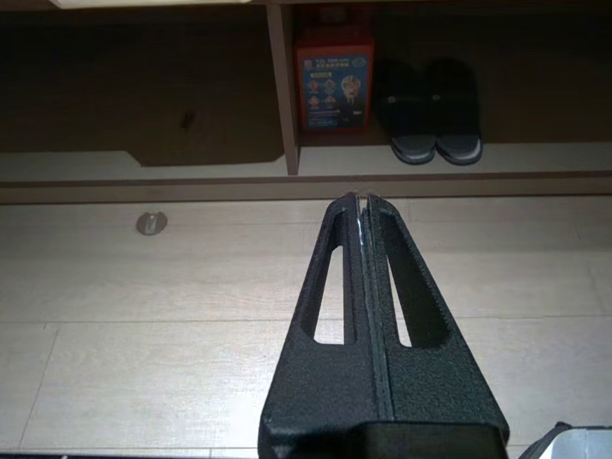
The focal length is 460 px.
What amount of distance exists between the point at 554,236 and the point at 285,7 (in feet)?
2.053

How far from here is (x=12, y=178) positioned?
878mm

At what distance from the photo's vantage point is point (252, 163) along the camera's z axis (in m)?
0.865

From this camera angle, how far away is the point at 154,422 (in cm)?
69.1

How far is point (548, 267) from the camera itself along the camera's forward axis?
799mm

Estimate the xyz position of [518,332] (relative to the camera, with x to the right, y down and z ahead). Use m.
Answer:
(0.353, 0.170, 0.739)

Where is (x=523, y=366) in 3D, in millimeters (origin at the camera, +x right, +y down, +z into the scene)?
(347, 218, 709)

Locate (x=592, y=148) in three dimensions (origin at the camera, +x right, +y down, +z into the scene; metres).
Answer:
(0.550, -0.155, 0.847)

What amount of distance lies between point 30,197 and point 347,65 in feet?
2.180

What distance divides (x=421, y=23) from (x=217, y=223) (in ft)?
2.247

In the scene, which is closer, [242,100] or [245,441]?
[245,441]

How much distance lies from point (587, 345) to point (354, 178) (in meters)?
0.481

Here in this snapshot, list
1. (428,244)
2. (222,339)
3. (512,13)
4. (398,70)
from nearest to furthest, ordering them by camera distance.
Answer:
(222,339) < (428,244) < (398,70) < (512,13)

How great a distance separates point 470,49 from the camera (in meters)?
1.020

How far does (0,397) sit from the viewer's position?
725mm

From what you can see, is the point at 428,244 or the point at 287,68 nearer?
the point at 287,68

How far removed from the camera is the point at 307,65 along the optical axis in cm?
76.7

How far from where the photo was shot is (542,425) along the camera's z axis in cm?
65.8

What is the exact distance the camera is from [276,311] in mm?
781

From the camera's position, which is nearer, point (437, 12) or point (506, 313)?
point (506, 313)

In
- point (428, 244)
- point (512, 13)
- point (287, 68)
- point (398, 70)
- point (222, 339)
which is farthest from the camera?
point (512, 13)

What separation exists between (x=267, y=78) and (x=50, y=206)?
0.520 meters

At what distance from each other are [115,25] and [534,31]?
39.70 inches
